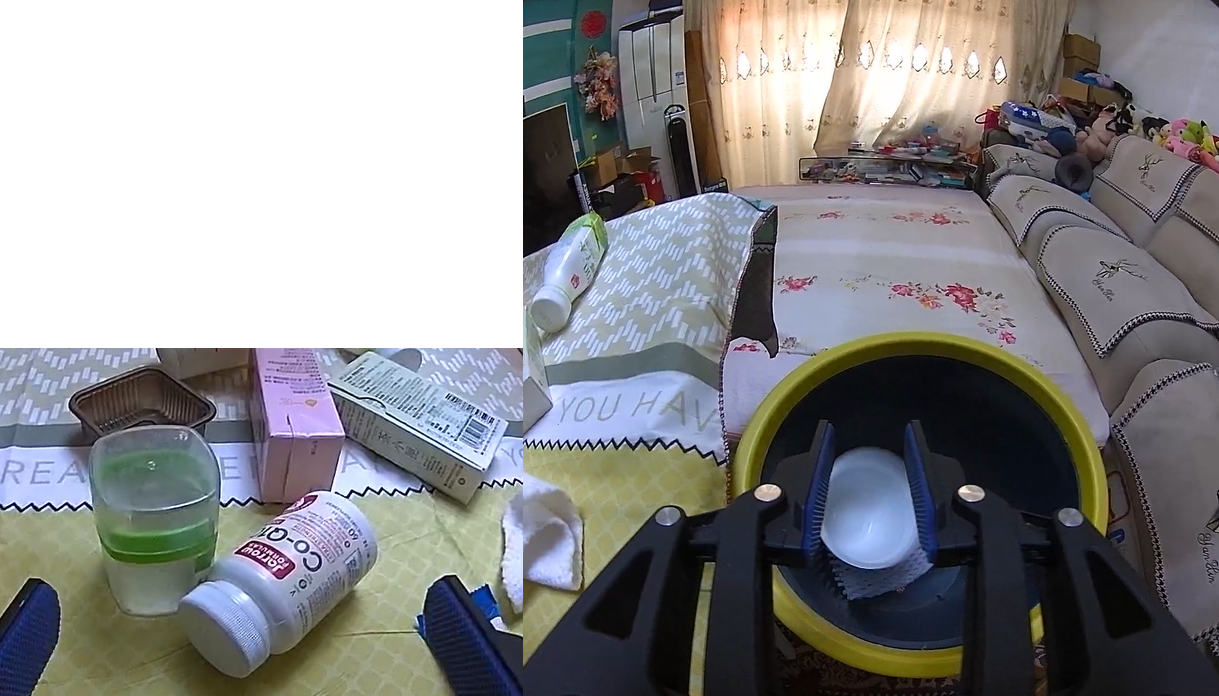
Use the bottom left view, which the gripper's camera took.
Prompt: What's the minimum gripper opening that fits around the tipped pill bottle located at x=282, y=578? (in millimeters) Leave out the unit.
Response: 44

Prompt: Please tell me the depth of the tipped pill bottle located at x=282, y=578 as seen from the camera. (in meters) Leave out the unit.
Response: 0.181

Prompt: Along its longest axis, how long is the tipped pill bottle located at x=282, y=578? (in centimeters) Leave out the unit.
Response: 8.9

